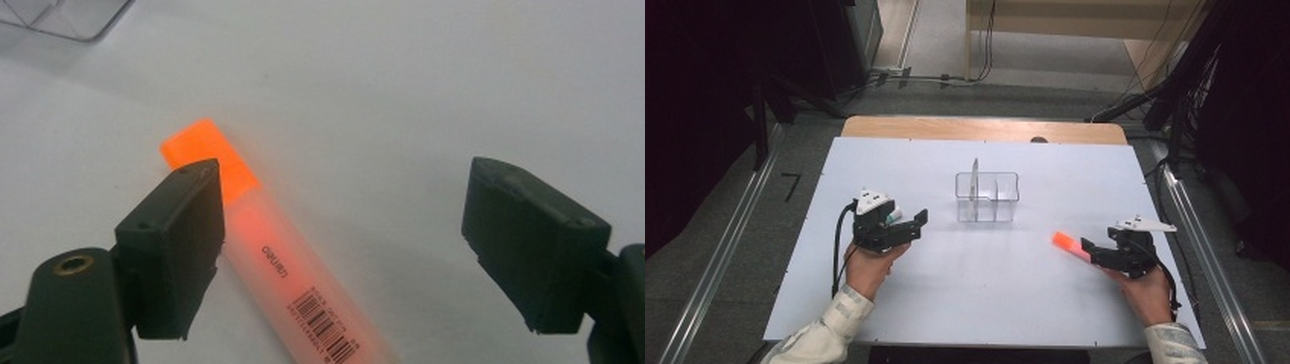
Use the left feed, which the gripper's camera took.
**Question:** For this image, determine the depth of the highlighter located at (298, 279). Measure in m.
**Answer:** Around 0.116 m.

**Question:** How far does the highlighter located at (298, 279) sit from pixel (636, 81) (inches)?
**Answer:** The distance is about 6.9 in.

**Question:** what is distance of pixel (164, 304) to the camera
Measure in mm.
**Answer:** Looks like 68 mm.

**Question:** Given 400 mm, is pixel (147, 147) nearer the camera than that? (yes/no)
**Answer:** yes

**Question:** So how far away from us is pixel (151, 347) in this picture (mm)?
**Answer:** The camera is 122 mm from pixel (151, 347).

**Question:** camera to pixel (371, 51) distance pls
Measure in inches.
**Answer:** Its depth is about 7.2 in.

